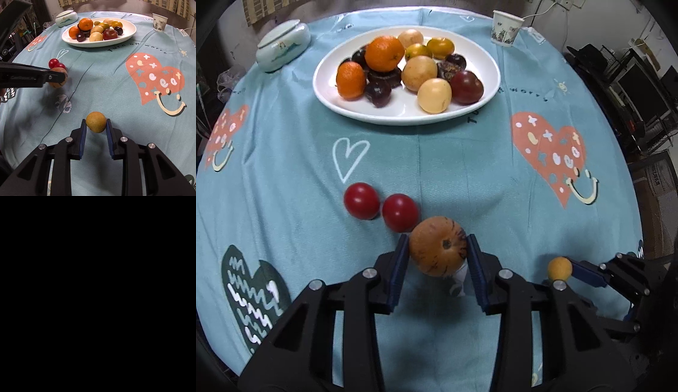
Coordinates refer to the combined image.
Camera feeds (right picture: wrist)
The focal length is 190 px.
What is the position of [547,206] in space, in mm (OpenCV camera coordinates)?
(127, 18, 185)

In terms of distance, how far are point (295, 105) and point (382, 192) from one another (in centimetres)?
19.1

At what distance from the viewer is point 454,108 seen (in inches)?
7.52

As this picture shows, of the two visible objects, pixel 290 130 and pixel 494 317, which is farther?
pixel 290 130

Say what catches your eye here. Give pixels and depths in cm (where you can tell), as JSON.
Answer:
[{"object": "brown streaked round fruit", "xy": [438, 254], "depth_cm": 11.0}, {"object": "paper cup", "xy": [506, 28]}, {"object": "white oval plate", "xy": [485, 93], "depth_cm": 19.2}, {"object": "teal cloth", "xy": [285, 168], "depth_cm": 15.4}, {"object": "lidded pale ceramic jar", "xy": [283, 45]}]

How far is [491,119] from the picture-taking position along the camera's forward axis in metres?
0.211

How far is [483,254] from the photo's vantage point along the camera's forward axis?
95mm

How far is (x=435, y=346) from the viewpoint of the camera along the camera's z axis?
0.123m

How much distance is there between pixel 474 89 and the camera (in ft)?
0.578

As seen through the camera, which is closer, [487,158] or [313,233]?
[313,233]

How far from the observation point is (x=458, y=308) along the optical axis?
0.140 metres

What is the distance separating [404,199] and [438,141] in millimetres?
78

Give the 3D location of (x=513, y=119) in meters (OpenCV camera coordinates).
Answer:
(0.100, -0.094, 0.217)

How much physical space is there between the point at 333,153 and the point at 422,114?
0.104 meters

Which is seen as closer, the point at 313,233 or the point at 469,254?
the point at 469,254

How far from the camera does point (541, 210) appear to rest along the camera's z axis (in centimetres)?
18.2

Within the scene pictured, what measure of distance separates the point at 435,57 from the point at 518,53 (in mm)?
221

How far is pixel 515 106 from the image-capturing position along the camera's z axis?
22.8 centimetres
